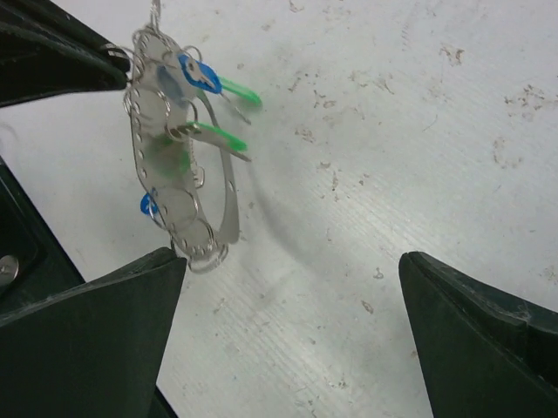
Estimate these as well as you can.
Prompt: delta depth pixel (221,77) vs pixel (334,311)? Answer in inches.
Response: 3.6 in

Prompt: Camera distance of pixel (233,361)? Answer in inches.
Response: 11.1 in

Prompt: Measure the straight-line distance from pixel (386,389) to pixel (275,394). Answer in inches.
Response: 3.0 in

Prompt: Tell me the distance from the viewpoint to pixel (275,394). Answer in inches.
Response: 10.5 in

